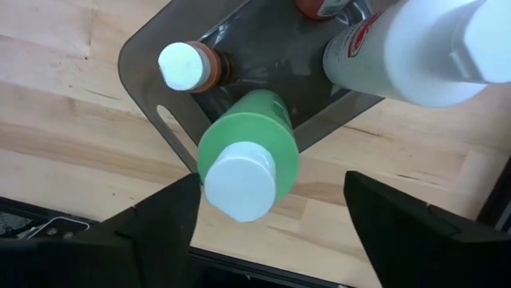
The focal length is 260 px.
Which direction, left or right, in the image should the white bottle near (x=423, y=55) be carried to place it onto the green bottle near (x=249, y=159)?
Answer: Left.
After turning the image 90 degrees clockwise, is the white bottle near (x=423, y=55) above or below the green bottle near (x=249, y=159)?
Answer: Below.
